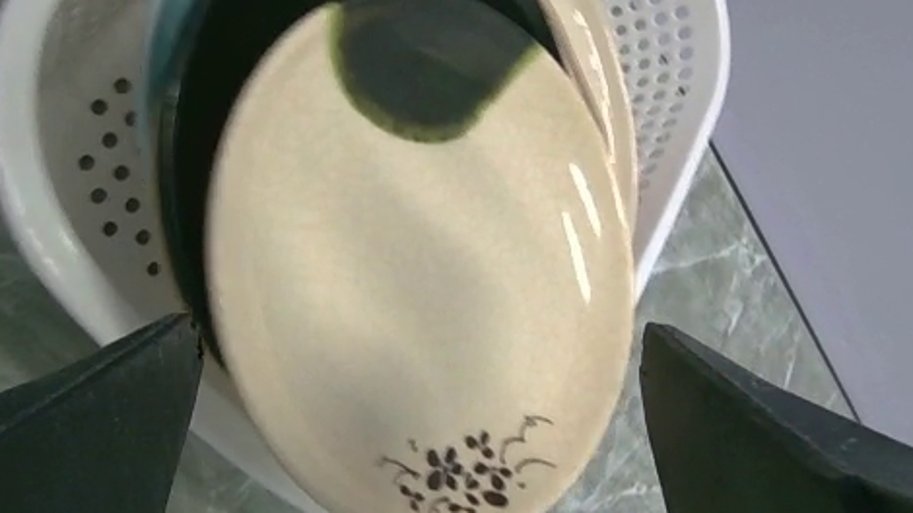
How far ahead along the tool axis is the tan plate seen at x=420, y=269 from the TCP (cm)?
~4.8 cm
